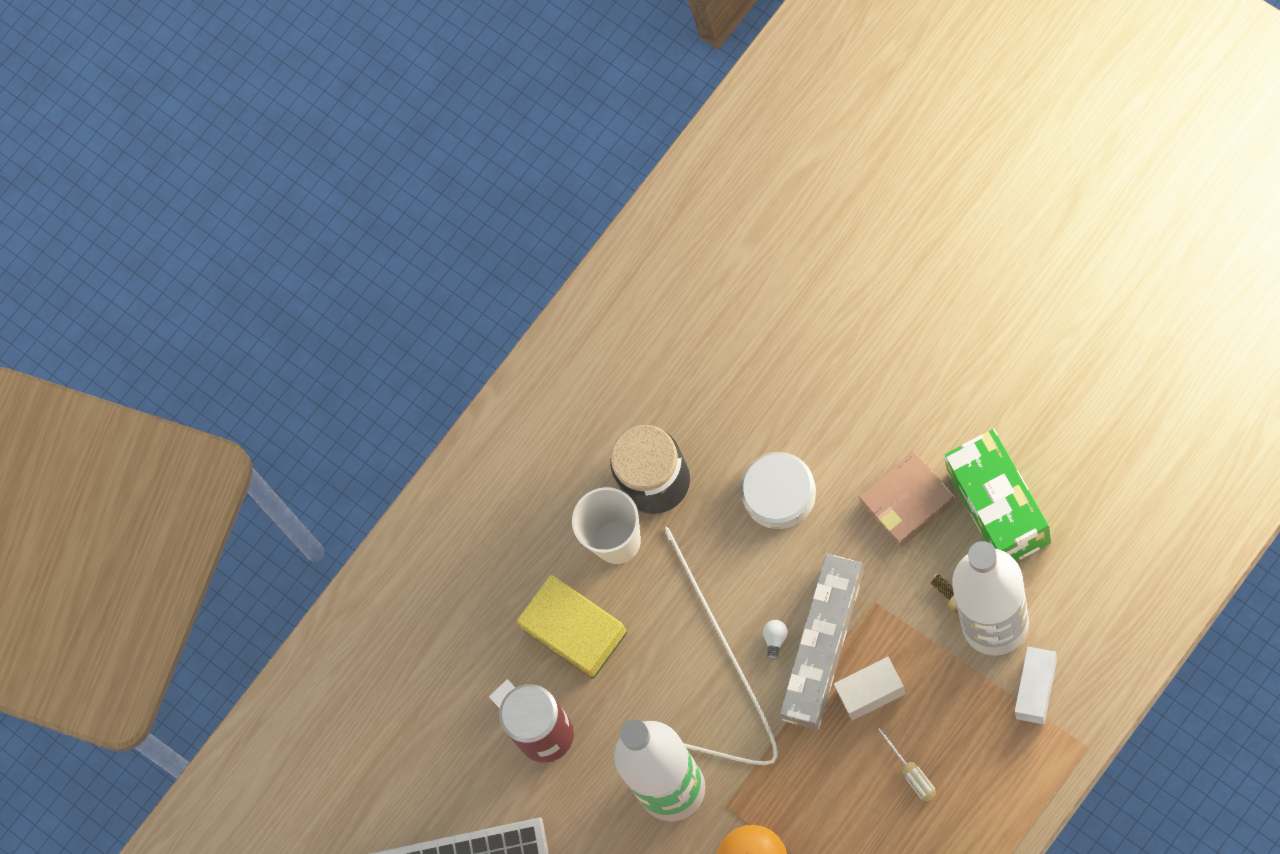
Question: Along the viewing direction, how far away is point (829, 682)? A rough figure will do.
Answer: 13 ft.

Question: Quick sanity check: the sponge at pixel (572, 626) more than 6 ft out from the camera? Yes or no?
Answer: Yes.

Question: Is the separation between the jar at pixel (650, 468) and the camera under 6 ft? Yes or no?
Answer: No.

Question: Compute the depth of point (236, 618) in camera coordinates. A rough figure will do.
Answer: 17 ft.

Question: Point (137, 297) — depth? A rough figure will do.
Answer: 17 ft.

